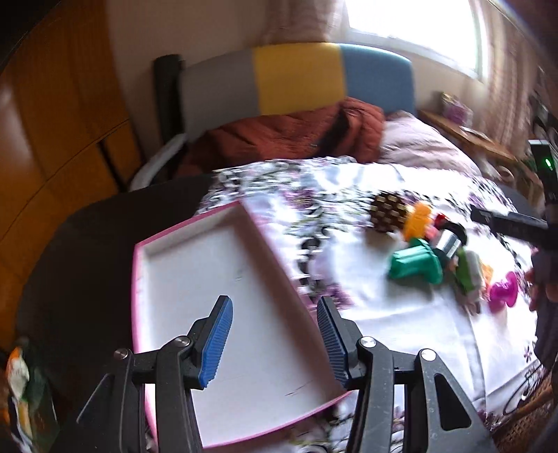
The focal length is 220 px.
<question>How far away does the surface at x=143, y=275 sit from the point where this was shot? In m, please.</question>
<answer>0.275m</answer>
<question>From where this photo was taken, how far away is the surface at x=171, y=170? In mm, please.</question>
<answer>831mm</answer>
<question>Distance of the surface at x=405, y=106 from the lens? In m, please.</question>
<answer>0.715m</answer>
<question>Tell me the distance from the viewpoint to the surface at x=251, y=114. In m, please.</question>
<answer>0.806m</answer>
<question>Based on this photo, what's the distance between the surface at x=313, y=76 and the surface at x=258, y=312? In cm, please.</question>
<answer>92.2cm</answer>
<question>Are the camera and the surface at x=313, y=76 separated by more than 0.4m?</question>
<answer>Yes</answer>
